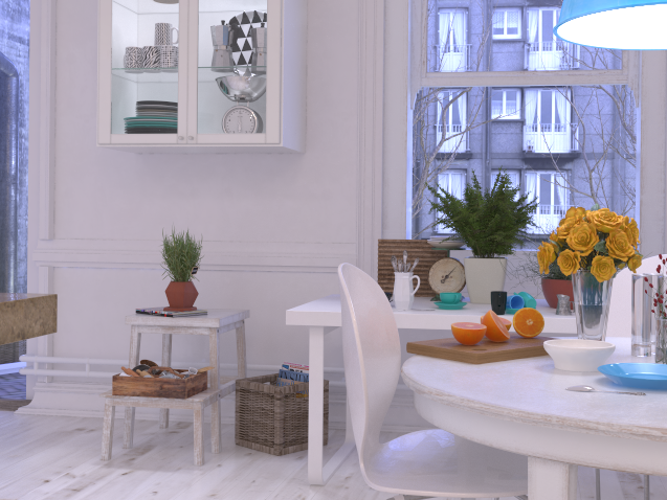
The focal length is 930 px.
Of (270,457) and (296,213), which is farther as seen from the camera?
(296,213)

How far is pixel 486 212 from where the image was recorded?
346 centimetres

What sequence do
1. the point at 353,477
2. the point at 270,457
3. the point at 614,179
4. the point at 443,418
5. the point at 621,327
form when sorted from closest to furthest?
the point at 443,418 < the point at 621,327 < the point at 353,477 < the point at 270,457 < the point at 614,179

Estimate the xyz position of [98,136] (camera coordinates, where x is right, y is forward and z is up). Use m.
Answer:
(-1.00, 4.02, 0.49)

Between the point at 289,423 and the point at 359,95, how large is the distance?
1471 mm

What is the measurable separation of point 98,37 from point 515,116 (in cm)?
409

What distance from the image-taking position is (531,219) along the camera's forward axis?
3480mm

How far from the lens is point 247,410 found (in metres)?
3.84

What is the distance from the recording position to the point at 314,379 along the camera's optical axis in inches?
128

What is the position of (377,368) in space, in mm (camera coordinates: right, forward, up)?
(98, 2051, -261)

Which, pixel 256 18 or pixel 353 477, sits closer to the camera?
pixel 353 477

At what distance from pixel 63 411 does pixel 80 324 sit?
0.41 meters

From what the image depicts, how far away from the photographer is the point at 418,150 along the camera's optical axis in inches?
294

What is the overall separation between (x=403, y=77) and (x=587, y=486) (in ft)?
6.36

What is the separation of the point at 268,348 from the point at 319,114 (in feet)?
3.60

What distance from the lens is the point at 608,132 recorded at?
7134 mm

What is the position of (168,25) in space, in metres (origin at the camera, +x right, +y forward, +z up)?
(-0.70, 3.93, 0.95)

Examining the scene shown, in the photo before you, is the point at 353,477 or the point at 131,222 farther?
the point at 131,222

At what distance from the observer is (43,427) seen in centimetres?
421

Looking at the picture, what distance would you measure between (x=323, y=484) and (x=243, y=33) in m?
1.85

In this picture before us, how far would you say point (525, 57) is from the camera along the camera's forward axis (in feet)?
13.6

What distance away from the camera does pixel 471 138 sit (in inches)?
290

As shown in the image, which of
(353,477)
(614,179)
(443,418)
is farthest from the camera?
(614,179)
